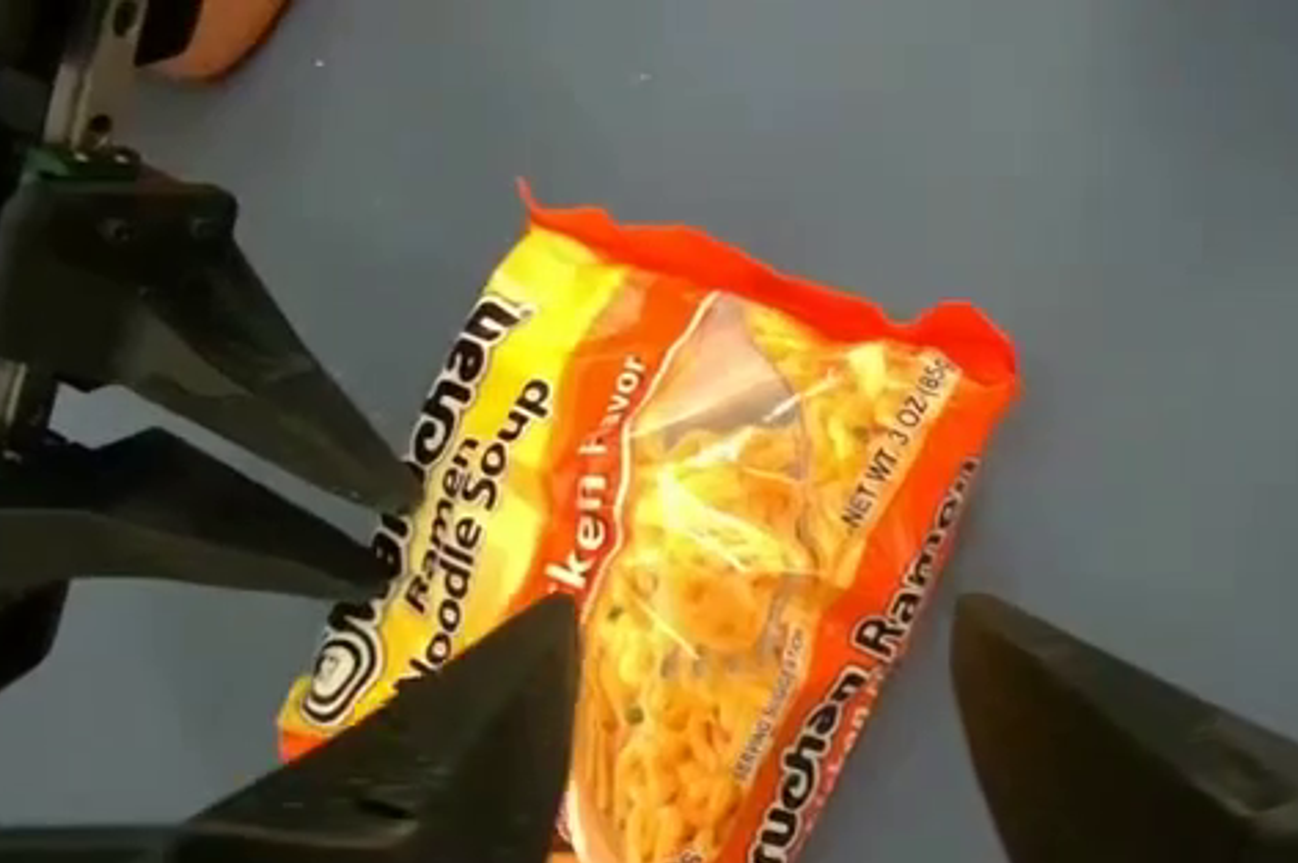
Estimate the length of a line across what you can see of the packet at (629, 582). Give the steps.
Real span ≈ 9.7 cm
Endpoints: (427, 489), (872, 694)
Apparent span = √((872 - 427)² + (694 - 489)²) = 490 px
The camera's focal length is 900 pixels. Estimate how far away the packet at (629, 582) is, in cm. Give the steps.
Depth = focal length × real span / apparent span = 900 × 9.7 / 490 = 17.8 cm
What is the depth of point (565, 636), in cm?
9.7
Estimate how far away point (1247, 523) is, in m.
0.15
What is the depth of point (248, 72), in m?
0.32
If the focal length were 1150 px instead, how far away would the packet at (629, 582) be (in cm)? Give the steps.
Depth = focal length × real span / apparent span = 1150 × 9.7 / 490 = 22.8 cm
